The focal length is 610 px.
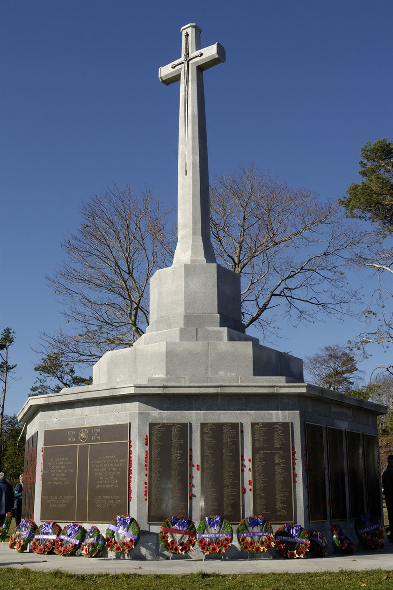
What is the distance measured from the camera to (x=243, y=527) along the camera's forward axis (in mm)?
11133

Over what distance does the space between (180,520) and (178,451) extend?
1230mm

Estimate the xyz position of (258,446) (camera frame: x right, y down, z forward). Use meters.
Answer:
(1.19, 2.90, 11.80)

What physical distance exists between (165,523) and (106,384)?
2.98 meters

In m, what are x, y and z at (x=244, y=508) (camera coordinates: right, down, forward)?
(0.90, 3.98, 11.45)

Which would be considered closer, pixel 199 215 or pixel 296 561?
pixel 296 561

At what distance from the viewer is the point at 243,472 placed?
1165 cm

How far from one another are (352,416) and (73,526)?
21.8ft

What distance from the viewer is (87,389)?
12664 mm

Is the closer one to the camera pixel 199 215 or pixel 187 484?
pixel 187 484

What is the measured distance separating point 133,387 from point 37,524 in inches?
151

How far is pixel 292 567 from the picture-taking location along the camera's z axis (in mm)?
9812

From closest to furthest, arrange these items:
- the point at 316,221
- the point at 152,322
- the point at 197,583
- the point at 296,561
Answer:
the point at 197,583, the point at 296,561, the point at 152,322, the point at 316,221

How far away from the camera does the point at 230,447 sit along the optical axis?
11727 mm

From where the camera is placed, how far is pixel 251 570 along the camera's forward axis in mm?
9523

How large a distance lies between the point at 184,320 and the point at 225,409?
7.32ft

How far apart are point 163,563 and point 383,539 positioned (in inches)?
229

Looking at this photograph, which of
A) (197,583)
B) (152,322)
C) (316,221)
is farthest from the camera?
(316,221)

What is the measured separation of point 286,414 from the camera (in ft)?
39.4

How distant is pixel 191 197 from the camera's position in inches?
559

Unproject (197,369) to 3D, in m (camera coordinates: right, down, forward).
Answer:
(0.02, 1.51, 12.42)

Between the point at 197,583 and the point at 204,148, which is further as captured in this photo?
the point at 204,148

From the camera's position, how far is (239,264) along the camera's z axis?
26.7m
